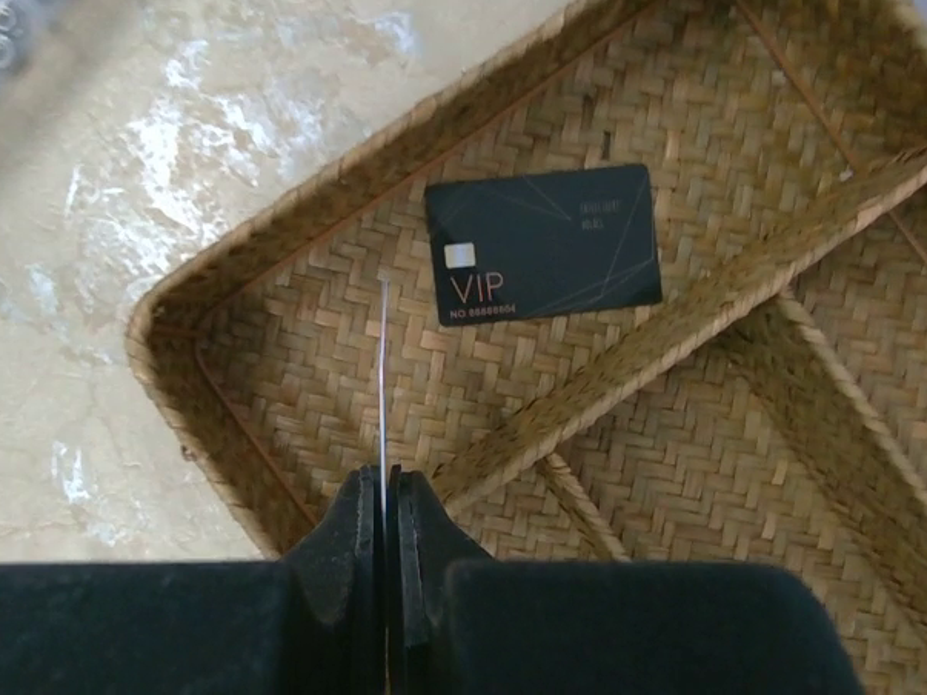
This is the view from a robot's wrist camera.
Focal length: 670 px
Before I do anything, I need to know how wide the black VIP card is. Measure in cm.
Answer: About 5.3 cm across.
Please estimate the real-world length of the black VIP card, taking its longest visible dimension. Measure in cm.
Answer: Around 8.5 cm, longest side.
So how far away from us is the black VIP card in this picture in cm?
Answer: Roughly 25.3 cm from the viewpoint.
